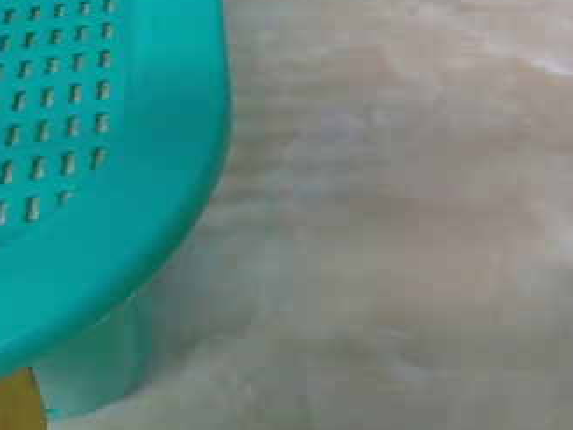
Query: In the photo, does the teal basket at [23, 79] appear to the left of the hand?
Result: Yes
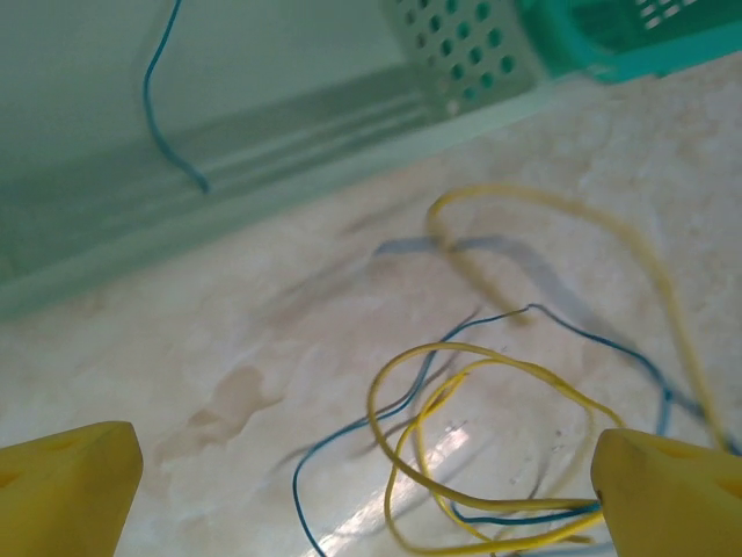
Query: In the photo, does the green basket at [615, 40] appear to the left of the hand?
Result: No
